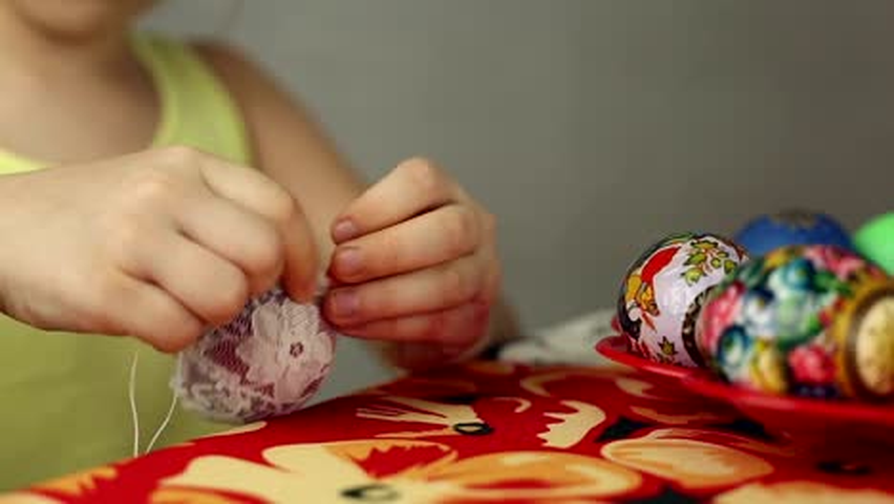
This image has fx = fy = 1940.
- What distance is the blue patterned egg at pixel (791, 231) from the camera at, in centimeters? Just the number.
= 75.2
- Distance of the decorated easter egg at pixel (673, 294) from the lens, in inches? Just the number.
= 24.5
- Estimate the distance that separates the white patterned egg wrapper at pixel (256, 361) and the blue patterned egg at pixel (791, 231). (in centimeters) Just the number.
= 24.0
